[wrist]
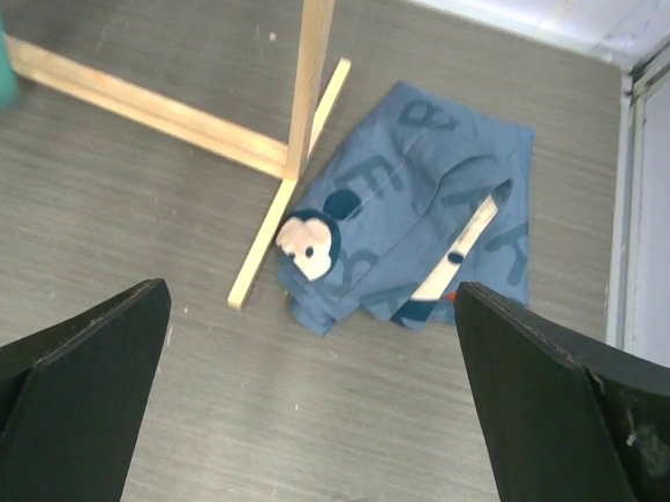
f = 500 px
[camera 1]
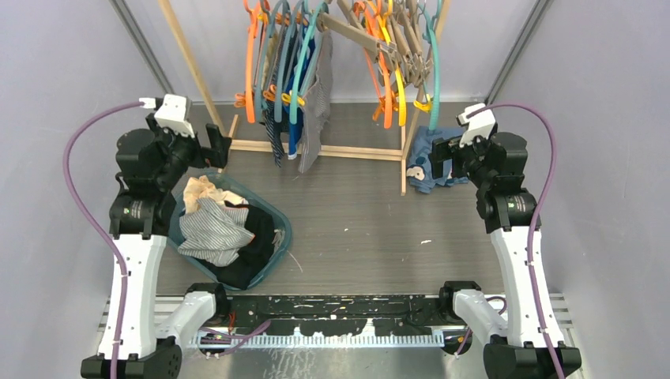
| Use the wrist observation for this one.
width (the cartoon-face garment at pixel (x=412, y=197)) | 218 millimetres. |
